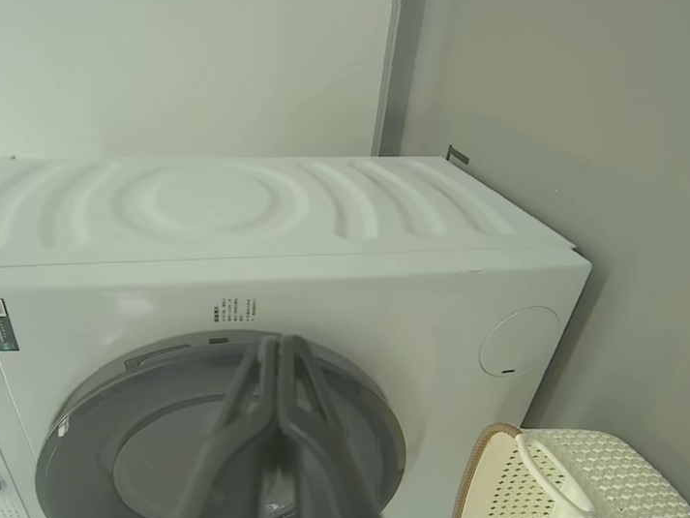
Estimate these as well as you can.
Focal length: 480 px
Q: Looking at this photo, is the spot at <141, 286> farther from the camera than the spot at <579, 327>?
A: No
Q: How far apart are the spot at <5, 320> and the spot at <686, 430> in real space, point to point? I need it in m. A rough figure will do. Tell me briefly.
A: Roughly 0.64 m in a straight line.
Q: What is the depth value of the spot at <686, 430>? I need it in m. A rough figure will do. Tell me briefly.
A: 0.46 m, roughly.
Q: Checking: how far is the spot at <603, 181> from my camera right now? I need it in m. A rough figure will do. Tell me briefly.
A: Approximately 0.54 m.
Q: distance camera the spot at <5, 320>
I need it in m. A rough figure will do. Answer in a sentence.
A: I'd estimate 0.41 m.
